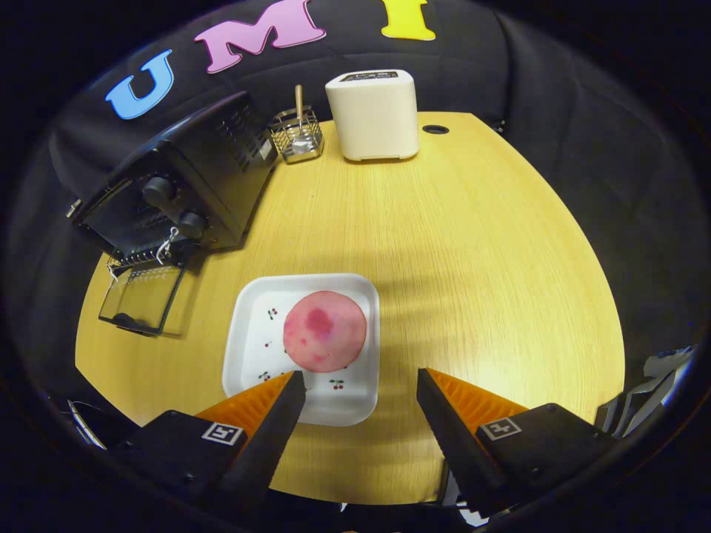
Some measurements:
**Question:** Report the depth difference of the white boxy appliance located at [374, 112] with respect to the black toaster oven located at [185, 186].
**Answer:** The gap is 7.8 cm.

**Question:** Report the depth difference of point [315, 260] with respect to the bare wooden table located at [489, 260].
**Answer:** The gap is 4.3 cm.

**Question:** Report the depth difference of point [292, 348] with respect to the white square plate located at [355, 391].
**Answer:** The gap is 3.2 cm.

**Question:** Report the depth difference of point [342, 159] with respect to point [503, 188].
**Answer:** The gap is 10.0 cm.

**Question:** Report the depth difference of point [231, 147] with respect to point [473, 289].
**Answer:** The gap is 4.2 cm.

**Question:** What's the camera depth reading for point [394, 141]?
**Answer:** Point [394, 141] sits about 31.0 cm away.

